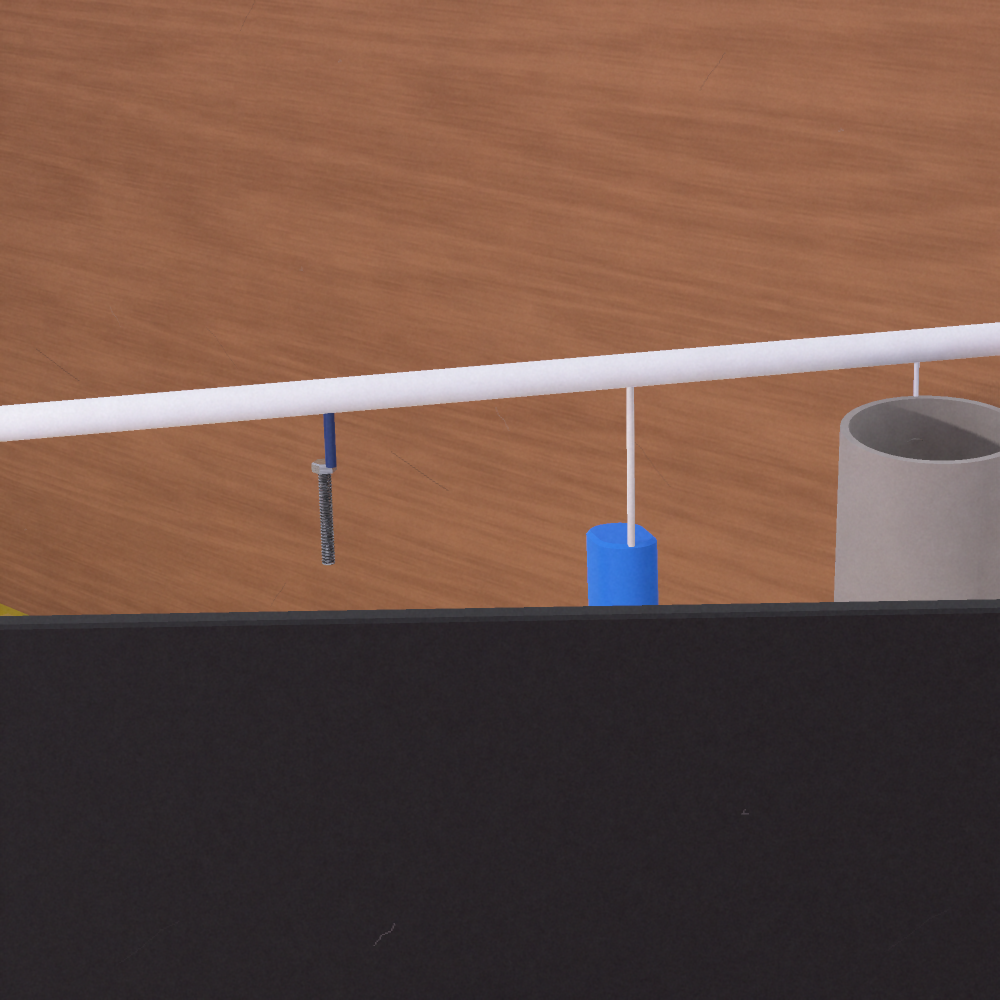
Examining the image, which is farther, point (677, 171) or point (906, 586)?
point (677, 171)

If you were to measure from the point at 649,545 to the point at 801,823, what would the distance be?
0.31 metres

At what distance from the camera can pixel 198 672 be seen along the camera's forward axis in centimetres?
64.5

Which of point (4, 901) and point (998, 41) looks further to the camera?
point (998, 41)

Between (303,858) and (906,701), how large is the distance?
0.512 feet

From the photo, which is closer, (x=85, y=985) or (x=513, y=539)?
(x=85, y=985)

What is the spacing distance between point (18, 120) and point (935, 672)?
3.964 feet

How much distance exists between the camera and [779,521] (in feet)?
4.34

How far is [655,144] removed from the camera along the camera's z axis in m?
1.32

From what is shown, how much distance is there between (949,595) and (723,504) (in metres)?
0.42

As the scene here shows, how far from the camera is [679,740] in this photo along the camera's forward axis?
25.56 inches

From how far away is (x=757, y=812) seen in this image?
2.149 ft

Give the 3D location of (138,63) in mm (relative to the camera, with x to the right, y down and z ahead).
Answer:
(-224, -271, 1624)

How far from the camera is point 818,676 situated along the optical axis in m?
0.64

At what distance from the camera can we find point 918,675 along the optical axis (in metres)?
0.64

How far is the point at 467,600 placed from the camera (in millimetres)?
1515

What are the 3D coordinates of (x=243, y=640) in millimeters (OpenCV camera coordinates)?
(-63, 34, 642)

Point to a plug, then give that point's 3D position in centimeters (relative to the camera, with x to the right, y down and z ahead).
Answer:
(621, 566), at (4.5, 2.4, 96.0)
